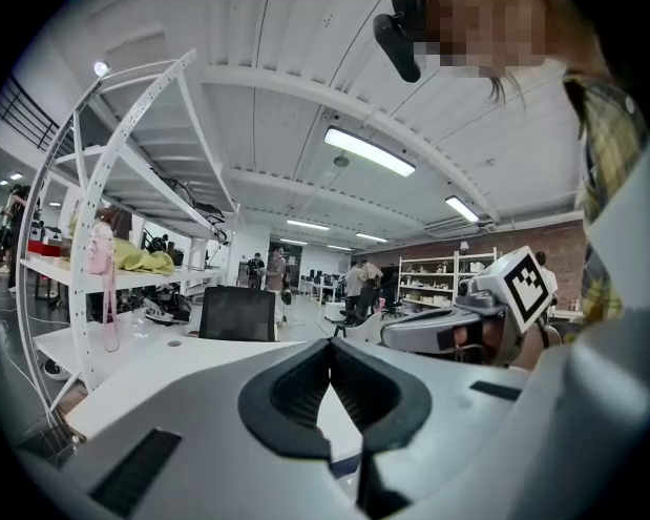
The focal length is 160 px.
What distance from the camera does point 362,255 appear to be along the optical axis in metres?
5.88

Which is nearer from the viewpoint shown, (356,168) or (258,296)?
(258,296)

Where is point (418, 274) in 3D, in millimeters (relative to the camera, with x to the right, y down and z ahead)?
(2862, 446, 4450)

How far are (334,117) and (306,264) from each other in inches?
171.82

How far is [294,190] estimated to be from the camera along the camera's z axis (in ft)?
9.74

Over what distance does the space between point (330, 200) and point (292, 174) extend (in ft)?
3.13

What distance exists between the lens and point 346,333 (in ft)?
4.89

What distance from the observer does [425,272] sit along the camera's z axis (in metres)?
4.28

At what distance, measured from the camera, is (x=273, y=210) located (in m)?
4.47

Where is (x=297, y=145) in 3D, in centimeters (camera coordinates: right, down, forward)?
(-39.1, -165.6, 199.1)

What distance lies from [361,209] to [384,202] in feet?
1.82

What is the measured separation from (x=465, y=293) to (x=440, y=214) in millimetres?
4391

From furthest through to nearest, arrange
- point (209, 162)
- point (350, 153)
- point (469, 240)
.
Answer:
point (469, 240), point (350, 153), point (209, 162)

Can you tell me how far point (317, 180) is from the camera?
2863 millimetres

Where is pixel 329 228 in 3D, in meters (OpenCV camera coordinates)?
(0.123, -0.924, 4.583)

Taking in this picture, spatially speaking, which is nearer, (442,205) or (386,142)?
(386,142)

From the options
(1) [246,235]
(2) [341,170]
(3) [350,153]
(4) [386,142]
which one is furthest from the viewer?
(1) [246,235]

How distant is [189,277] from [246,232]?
444.4 centimetres

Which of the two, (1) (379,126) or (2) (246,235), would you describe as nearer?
(1) (379,126)

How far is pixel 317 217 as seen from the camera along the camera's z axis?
4.64 meters

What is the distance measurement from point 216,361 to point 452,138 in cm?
287.3

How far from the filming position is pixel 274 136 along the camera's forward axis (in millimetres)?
1806

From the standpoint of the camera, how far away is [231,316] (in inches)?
36.14
